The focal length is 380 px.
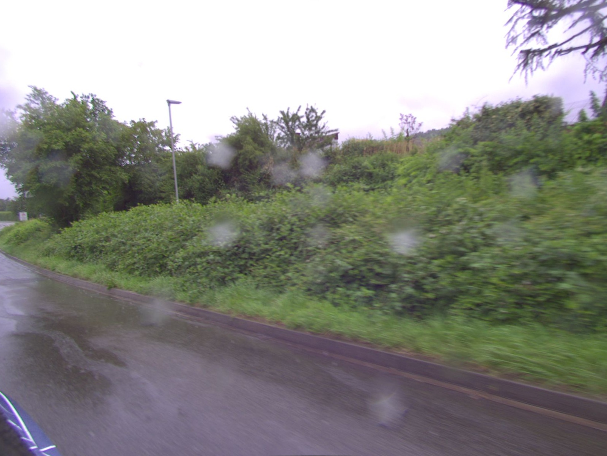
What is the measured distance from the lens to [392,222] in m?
7.20

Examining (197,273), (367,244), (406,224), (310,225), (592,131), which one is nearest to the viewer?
(367,244)

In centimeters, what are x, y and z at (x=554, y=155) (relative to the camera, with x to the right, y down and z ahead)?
(658, -183, 968)

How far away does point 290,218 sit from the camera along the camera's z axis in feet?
27.4

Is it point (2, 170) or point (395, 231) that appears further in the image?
point (2, 170)

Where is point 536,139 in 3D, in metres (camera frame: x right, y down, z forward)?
(6.60, -2.44, 10.47)

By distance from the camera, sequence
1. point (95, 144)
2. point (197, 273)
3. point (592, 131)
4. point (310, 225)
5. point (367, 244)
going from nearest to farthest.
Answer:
point (367, 244) → point (310, 225) → point (197, 273) → point (592, 131) → point (95, 144)

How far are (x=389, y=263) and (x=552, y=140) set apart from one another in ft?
23.6

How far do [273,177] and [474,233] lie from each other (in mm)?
14000

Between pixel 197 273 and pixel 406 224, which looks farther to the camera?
pixel 197 273

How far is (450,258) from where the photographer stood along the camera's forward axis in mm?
5105

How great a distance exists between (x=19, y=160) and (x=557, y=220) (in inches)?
1051

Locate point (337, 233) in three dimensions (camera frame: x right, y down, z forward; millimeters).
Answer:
(650, 100, 7200)

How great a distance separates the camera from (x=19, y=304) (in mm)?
8387

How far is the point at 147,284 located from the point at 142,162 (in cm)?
2203

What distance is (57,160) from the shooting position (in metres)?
22.1

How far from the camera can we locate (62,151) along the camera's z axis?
21.4 m

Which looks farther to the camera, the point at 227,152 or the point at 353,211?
the point at 227,152

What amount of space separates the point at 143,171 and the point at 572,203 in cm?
2681

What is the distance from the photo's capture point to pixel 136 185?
27.9m

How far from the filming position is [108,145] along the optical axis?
76.9 feet

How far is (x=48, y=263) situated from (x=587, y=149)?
62.1 ft

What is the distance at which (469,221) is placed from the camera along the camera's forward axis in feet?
18.2
